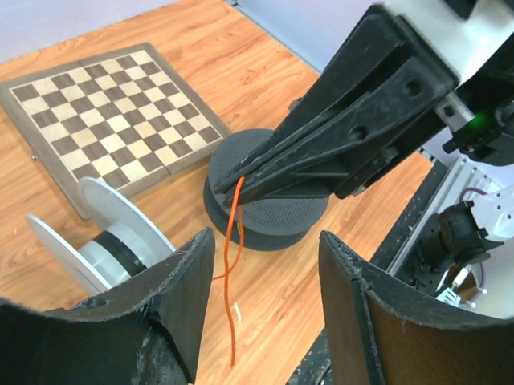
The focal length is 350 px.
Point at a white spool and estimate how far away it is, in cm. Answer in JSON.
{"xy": [119, 216], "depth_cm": 37.0}
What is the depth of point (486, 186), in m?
0.784
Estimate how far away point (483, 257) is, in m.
0.531
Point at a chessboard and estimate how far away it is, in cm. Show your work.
Location: (116, 124)
Opposite edges: (34, 154), (186, 83)
Size in the image = sqrt((186 - 34)^2 + (154 - 83)^2) = 168 px
Physical size: about 28.6 cm
Distance = focal length * physical size / size in the image = 350 * 28.6 / 168 = 59.6 cm
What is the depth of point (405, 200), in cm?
69.8
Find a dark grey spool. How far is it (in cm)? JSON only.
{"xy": [280, 220], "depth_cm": 51.7}
